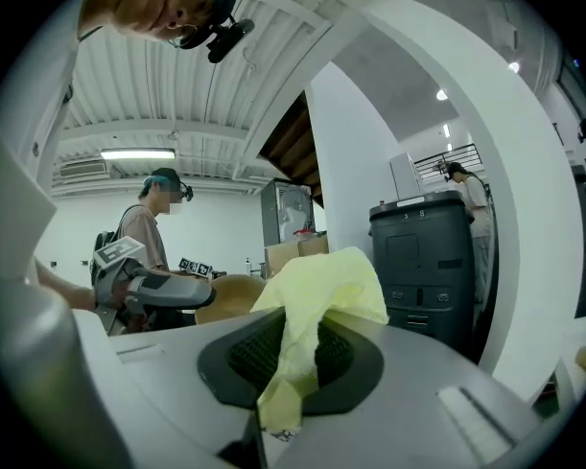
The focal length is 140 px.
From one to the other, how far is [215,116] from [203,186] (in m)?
1.693

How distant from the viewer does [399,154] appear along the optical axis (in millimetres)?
1522

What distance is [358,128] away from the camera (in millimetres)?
1281

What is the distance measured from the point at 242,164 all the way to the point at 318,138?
6.028ft

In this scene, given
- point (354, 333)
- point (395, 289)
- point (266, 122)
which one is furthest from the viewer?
point (266, 122)

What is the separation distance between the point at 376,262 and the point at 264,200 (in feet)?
5.256

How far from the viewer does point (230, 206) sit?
326.5 cm

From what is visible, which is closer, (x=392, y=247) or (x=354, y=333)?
(x=354, y=333)

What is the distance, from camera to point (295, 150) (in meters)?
2.007

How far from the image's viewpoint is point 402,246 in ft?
2.009

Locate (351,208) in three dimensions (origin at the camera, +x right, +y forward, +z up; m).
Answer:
(0.407, 0.956, 0.182)

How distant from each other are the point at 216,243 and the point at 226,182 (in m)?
1.352

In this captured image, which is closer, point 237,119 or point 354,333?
point 354,333

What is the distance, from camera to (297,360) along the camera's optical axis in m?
0.085

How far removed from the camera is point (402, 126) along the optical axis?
3141 millimetres

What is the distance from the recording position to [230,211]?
3.245 meters

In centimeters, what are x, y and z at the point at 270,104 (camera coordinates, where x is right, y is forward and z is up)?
(-24.2, 123.4, 139.5)

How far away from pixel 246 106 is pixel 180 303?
7.237ft

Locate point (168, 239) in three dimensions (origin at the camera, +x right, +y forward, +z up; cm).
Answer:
(-257.5, 246.2, -9.3)

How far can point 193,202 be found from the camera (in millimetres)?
2833

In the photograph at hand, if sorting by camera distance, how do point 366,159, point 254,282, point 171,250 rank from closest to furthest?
point 254,282
point 366,159
point 171,250

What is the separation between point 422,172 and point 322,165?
510.2cm

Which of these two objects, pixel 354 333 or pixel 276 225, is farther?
pixel 276 225
